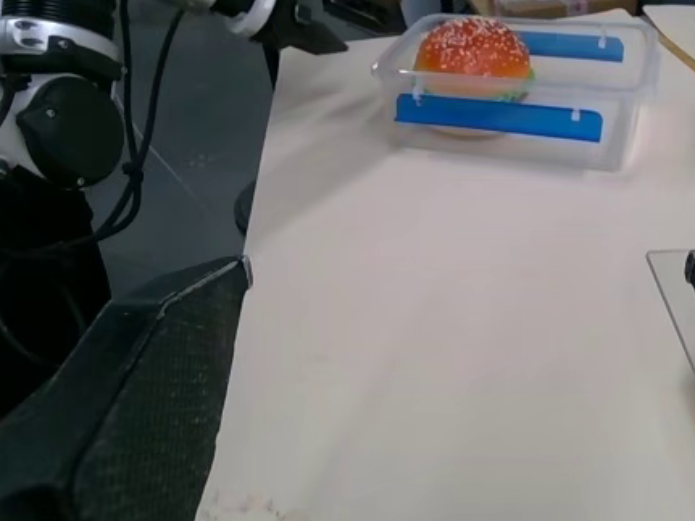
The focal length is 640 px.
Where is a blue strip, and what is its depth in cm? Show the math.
Position in the image: (432, 110)
Endpoints: (398, 106), (601, 127)
Span in pixels = √((601 - 398)² + (127 - 106)²) = 204 px
True span ≈ 14.2 cm
Distance = focal length · true span / span in pixels = 640 · 14.2 / 204 = 44.5 cm
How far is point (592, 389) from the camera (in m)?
0.29
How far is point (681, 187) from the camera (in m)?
0.43
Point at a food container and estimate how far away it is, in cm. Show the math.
Position in the image: (570, 116)
Endpoints: (382, 88), (648, 95)
Span in pixels = √((648 - 382)² + (95 - 88)²) = 266 px
True span ≈ 18.2 cm
Distance = focal length · true span / span in pixels = 640 · 18.2 / 266 = 43.8 cm
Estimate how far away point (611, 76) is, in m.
0.53
